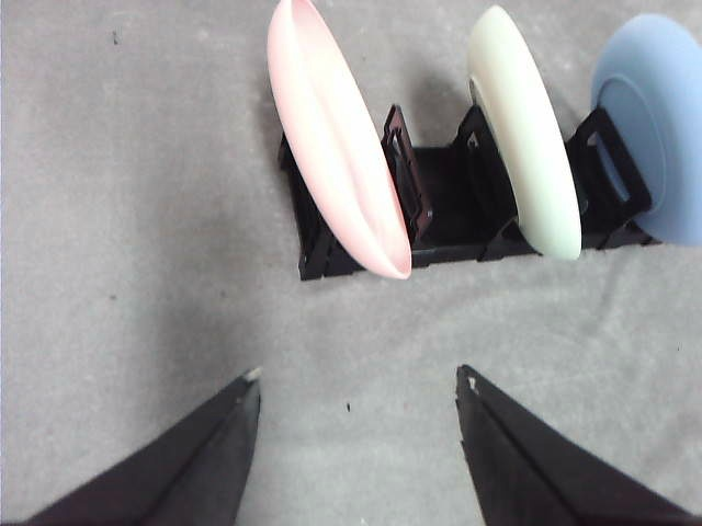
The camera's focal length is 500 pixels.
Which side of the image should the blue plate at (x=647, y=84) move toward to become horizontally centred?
left
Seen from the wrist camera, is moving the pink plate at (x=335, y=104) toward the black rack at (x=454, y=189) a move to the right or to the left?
right
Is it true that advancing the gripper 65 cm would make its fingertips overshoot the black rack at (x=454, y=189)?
yes
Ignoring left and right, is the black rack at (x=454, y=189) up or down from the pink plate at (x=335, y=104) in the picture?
down
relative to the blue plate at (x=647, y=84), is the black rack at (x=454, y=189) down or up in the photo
down
